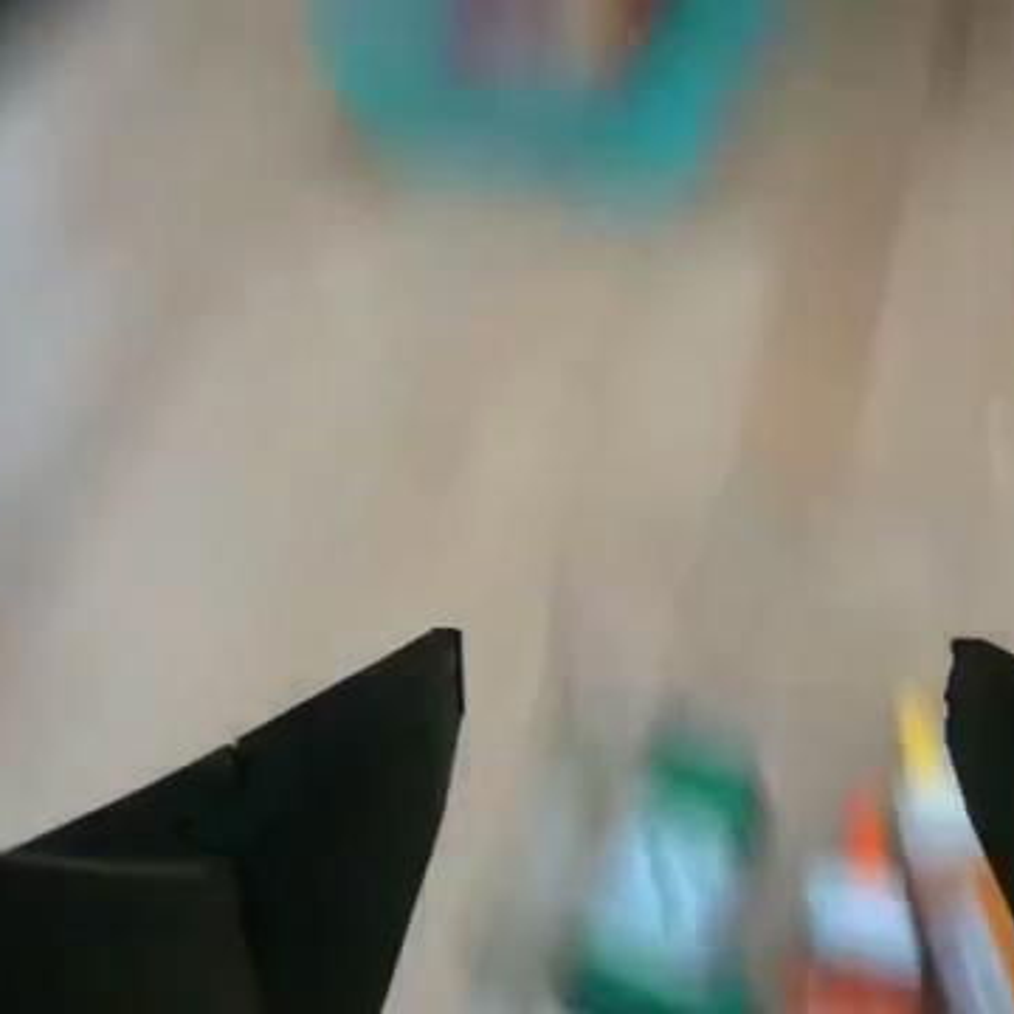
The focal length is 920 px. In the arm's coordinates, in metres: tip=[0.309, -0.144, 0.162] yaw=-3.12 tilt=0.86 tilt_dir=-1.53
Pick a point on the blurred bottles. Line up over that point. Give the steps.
Blurred bottles: pixel (663, 849)
Going straight down, the gripper lands at: (670, 878)
Error right in the image ≈ -0.002 m
Error up in the image ≈ 0.009 m
Image right, in the arm's axes = (cos(yaw), sin(yaw)) = (cos(-3.12), sin(-3.12)) = (-1.000, -0.022)
Image up, in the arm's axes = (-sin(yaw), cos(yaw)) = (0.022, -1.000)
Move = error right * image right + error up * image up = -0.002 * (-1.000, -0.022) + 0.009 * (0.022, -1.000) = (0.002, -0.009) m
Target = tip + move = (0.309, -0.144) + (0.002, -0.009) = (0.311, -0.153) m
Length of the move = sqrt(0.002^2 + (-0.009)^2) = 0.009 m
Lined up already (within 0.02 m)? 0.009 < 0.02, so yes
